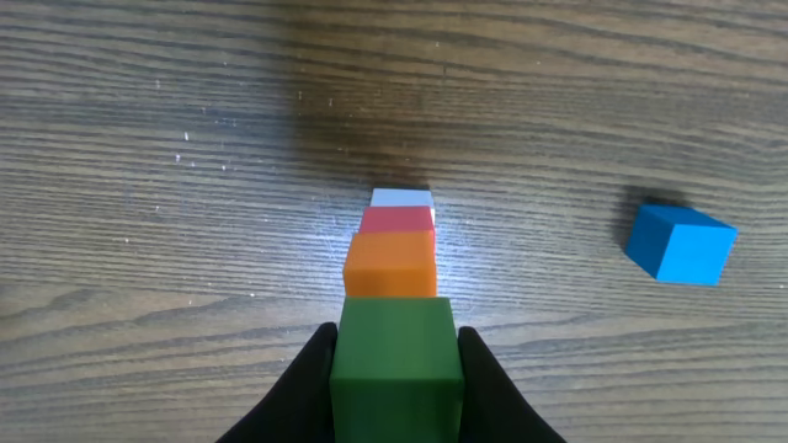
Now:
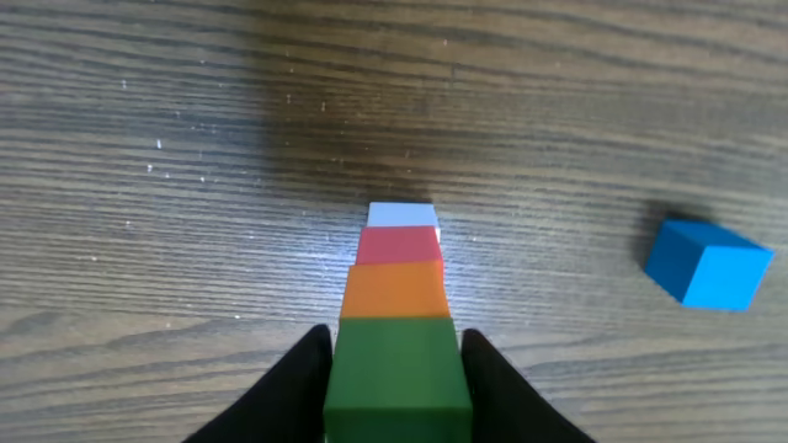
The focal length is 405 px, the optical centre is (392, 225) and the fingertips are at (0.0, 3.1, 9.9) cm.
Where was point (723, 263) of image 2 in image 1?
[690, 239]
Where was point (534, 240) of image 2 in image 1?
[522, 223]
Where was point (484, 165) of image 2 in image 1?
[474, 154]
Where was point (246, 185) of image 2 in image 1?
[262, 172]
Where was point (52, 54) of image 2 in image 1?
[98, 59]
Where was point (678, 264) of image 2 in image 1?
[653, 244]
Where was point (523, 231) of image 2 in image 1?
[512, 215]
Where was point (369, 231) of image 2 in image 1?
[371, 210]
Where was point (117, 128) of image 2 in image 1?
[151, 122]
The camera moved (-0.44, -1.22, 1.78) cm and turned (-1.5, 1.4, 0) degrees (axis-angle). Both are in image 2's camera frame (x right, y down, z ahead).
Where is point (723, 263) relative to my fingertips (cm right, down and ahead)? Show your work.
Same point in image 1: (690, 239)
Lens distortion: small
With the camera's turn undone = (690, 239) rotated by (1.5, -1.4, 0) degrees = (675, 228)
Shift in x = 675 - 723 = -48 px
Pixels from centre = 675 - 392 = 283 px
Depth = (focal length * move right - pixels from centre * move ahead) / shift = (405 * (-0.44) - 283 * 1.78) / (-48) = (-178.2 - 503.74) / (-48) = -681.94 / (-48) = 14.2 cm
Right of the camera: about 11.8 cm
Down from the camera: about 1.4 cm
Offset = (right, down, depth) - fingertips = (11.8, 1.4, 14.2) - (0.0, 3.1, 9.9) = (11.8, -1.7, 4.3) cm
Would closing now pinch that exact spot? no
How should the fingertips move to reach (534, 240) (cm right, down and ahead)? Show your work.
Same point in image 1: (522, 223)
Lens distortion: small
With the camera's turn undone = (522, 223) rotated by (1.5, -1.4, 0) degrees = (511, 212)
Shift in y = 212 - 240 = -28 px
Pixels from centre = 212 - 225 = -13 px
Depth = (focal length * move down - pixels from centre * move ahead) / shift = (405 * (-1.22) - (-13) * 1.78) / (-28) = (-494.1 - (-23.14)) / (-28) = -470.96 / (-28) = 16.8 cm
Right of the camera = (x - centre x) * depth / focal length = (534 - 392) * 16.8 / 405 = 5.9 cm
Down from the camera = (y - centre y) * depth / focal length = (240 - 225) * 16.8 / 405 = 0.6 cm
Offset = (right, down, depth) - fingertips = (5.9, 0.6, 16.8) - (0.0, 3.1, 9.9) = (5.9, -2.5, 6.9) cm
Would closing now pinch that exact spot? no
